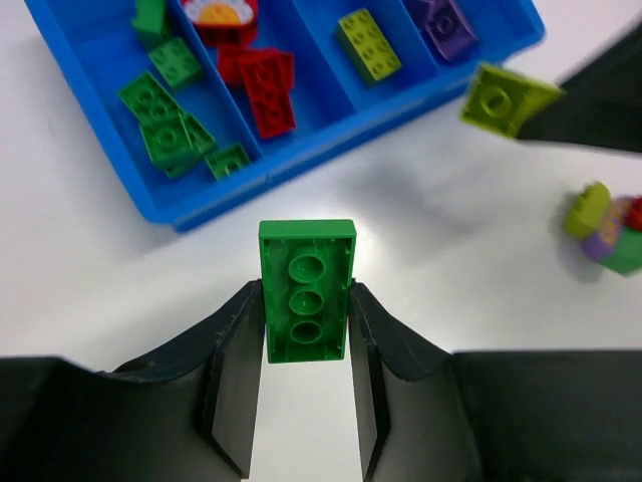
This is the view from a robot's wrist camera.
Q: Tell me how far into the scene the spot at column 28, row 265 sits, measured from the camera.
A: around 306 millimeters
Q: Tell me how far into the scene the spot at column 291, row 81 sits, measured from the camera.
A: around 337 millimeters
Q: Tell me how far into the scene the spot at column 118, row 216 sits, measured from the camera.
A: around 322 millimeters
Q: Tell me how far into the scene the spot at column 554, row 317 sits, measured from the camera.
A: around 382 millimeters
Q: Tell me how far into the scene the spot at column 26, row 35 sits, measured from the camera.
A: around 325 millimeters
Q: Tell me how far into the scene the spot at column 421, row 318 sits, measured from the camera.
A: around 358 millimeters
